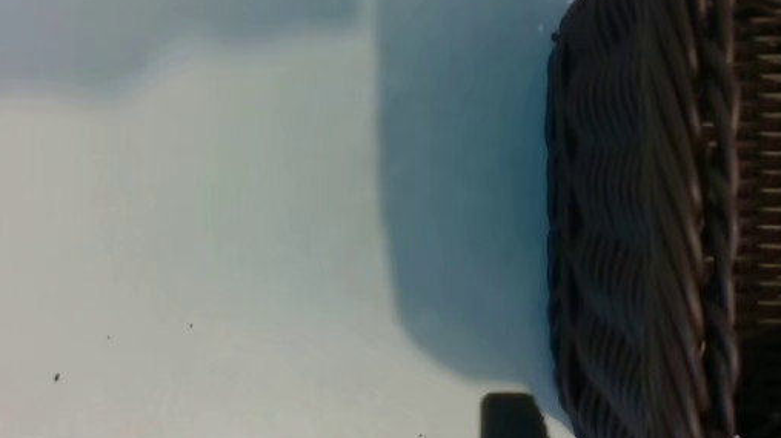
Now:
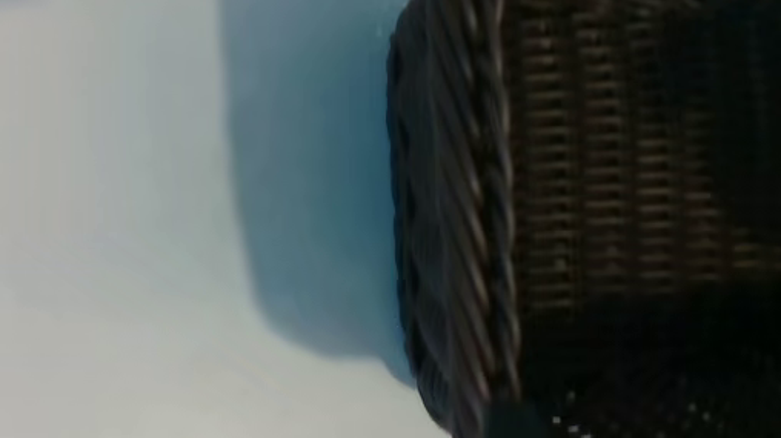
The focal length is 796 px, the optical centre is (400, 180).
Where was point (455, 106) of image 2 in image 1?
[676, 99]
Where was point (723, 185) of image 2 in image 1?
out of view
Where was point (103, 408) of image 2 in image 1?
[236, 421]
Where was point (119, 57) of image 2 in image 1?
[275, 43]
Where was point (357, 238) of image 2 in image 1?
[507, 253]
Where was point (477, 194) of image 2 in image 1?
[697, 201]
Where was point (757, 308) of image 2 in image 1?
out of view
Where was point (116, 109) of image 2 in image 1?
[268, 99]
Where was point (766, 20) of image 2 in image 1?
out of view
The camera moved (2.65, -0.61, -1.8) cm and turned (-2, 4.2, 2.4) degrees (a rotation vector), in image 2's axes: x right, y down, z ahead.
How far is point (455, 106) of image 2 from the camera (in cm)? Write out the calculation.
Match in image 1: (676, 99)
Lens distortion: small
With the camera's turn undone = (676, 99) rotated by (2, -4.2, -2.4) degrees = (609, 63)
Parallax in x = 609 − 455 = 154 px
Pixels from centre = 609 − 400 = 209 px
Depth = (focal length × move right − pixels from centre × move ahead) ÷ parallax = (796 × 2.65 − 209 × (-1.8)) ÷ 154 = (2109.4 − (-376.2)) ÷ 154 = 2485.6 ÷ 154 = 16.1 cm
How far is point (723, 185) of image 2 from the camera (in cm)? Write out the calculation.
Match in image 1: out of view, so can't triangulate
Depth by eye ≈ 27.3 cm
